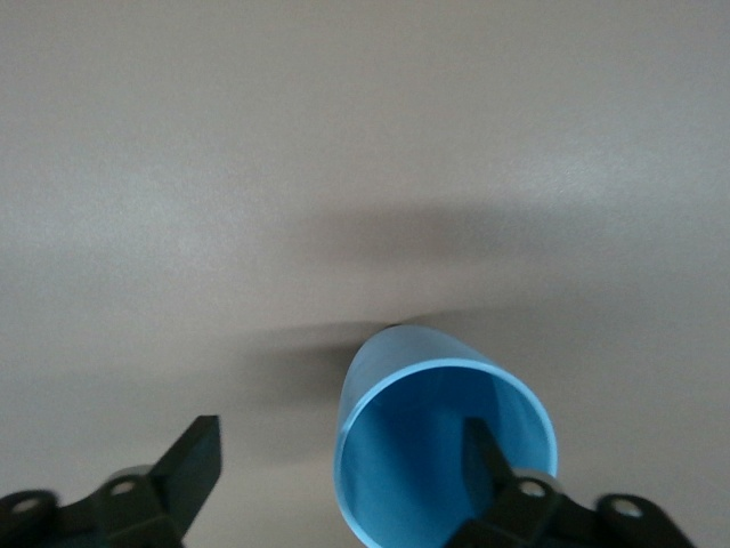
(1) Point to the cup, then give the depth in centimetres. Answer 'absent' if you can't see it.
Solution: (434,480), 18.6 cm
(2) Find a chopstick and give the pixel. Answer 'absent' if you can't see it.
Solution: absent
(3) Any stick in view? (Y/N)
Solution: N
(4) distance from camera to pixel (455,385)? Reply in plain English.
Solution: Roughly 22.5 cm.
